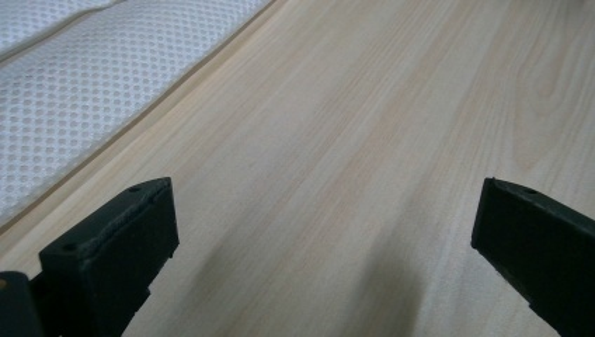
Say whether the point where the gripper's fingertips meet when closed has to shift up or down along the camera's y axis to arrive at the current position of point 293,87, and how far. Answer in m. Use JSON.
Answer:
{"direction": "up", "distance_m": 0.048}

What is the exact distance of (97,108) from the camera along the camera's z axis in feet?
0.46

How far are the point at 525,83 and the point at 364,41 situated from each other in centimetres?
9.0

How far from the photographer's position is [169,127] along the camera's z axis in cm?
13.9

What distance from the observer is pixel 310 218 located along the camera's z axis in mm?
122

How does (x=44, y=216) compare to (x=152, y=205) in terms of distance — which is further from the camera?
(x=44, y=216)

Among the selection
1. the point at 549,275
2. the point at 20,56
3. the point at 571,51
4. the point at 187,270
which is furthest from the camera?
the point at 571,51

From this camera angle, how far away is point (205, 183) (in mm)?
127

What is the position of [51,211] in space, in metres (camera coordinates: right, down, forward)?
(-0.096, 0.017, 0.118)

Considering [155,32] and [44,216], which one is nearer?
[44,216]

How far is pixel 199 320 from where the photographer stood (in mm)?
102

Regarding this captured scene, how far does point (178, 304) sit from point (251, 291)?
0.03 m

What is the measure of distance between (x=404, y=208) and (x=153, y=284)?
0.10m

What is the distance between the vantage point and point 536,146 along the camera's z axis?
0.473 feet

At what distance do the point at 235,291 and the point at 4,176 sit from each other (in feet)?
0.35

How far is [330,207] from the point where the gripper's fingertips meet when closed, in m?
0.01

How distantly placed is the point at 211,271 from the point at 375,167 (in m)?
0.08

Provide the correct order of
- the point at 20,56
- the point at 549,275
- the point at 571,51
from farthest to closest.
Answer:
1. the point at 571,51
2. the point at 20,56
3. the point at 549,275

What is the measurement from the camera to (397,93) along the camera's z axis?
0.15m

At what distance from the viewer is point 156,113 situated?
0.466 ft

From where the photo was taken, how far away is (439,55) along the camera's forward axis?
0.17 metres

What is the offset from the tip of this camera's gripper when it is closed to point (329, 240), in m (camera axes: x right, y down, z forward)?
(0.003, 0.020, 0.004)

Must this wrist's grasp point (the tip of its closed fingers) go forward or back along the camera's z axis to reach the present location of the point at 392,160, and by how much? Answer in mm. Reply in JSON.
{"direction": "forward", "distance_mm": 23}

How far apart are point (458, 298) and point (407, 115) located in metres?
0.08

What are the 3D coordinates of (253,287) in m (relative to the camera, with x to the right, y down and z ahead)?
(-0.016, 0.042, 0.108)

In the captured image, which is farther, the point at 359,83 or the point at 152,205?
the point at 359,83

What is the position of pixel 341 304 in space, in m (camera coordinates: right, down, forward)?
(0.016, 0.048, 0.107)
